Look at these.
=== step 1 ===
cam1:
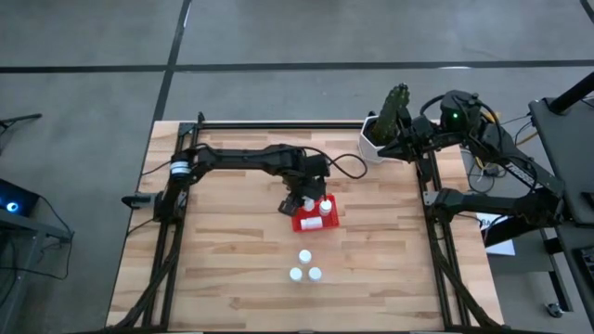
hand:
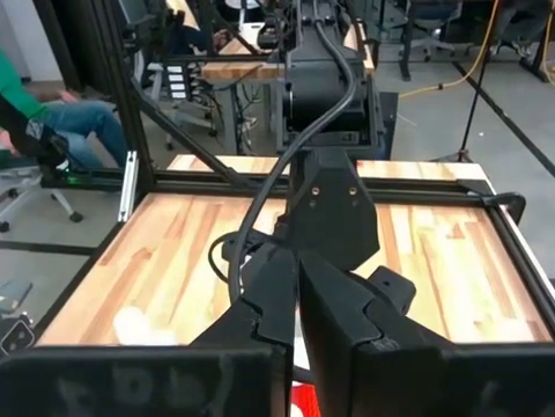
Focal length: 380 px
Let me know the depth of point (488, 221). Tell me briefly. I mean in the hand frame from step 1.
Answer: About 29.1 inches.
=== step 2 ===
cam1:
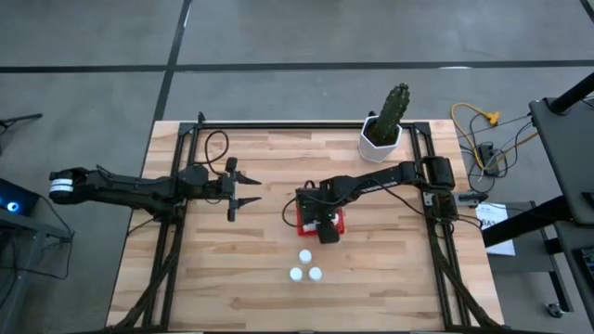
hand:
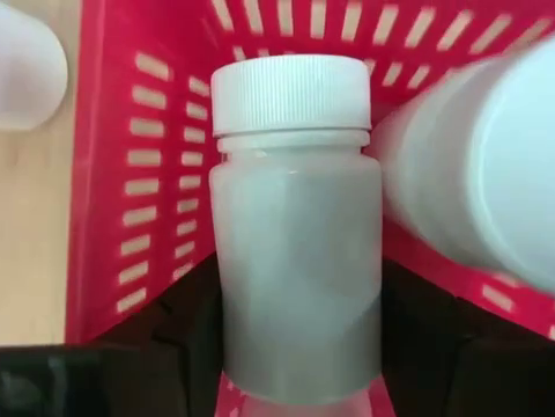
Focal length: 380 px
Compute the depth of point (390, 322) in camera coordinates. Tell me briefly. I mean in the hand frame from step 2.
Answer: 3.4 inches, roughly.
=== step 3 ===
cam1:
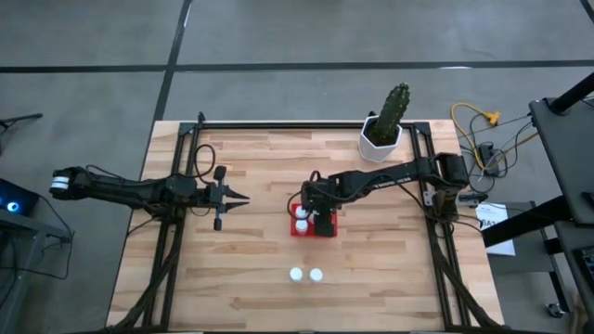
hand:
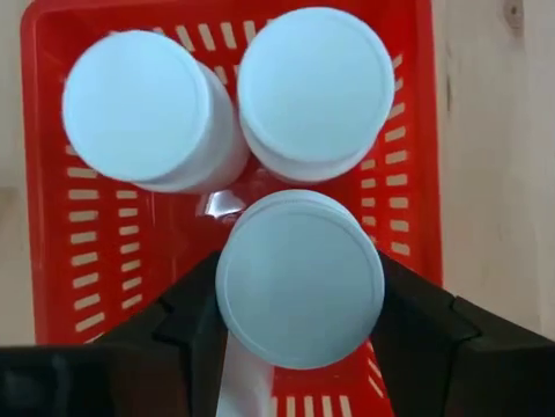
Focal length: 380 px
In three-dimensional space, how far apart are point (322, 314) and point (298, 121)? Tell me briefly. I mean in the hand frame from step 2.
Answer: My estimate is 1.5 inches.
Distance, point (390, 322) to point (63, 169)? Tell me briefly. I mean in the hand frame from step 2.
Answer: Close to 4.7 inches.
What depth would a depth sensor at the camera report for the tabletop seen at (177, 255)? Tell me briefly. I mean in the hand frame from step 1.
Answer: Approximately 27.1 inches.
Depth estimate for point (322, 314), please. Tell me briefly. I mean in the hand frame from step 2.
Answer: It's 3.0 inches away.
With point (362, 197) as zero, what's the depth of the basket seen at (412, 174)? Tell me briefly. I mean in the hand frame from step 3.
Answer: Around -1.5 inches, I think.
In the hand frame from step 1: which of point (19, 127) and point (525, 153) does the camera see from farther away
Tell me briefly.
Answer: Point (525, 153).
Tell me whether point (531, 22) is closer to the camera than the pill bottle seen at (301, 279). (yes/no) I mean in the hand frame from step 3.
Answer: no
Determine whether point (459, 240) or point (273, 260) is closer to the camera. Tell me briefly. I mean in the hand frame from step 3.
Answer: Closer: point (273, 260)
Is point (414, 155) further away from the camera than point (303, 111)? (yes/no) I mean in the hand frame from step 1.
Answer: yes
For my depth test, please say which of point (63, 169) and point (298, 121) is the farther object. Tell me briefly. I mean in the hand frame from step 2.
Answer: Point (63, 169) sits farther back.
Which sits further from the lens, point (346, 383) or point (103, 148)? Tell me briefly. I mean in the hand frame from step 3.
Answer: That's point (346, 383).
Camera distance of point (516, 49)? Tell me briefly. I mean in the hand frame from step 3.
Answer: Looks like 6.1 inches.
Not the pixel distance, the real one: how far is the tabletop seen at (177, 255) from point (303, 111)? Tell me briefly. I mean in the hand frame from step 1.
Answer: It's about 18.9 inches.
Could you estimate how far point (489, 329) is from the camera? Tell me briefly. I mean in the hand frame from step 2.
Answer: Point (489, 329) sits about 2.5 inches away.
